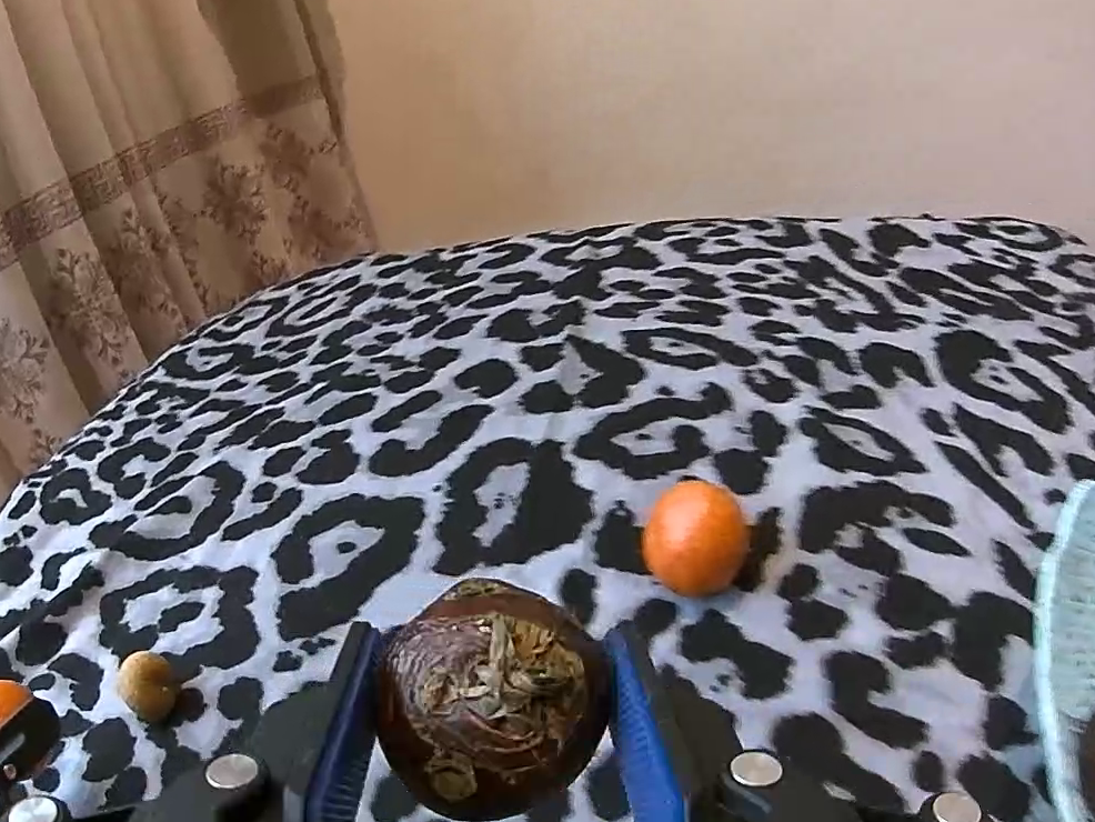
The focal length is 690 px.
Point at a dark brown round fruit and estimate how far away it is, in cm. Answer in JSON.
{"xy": [492, 688], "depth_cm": 9.9}
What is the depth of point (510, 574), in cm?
26.6
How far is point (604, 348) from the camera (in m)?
0.370
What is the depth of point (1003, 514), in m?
0.216
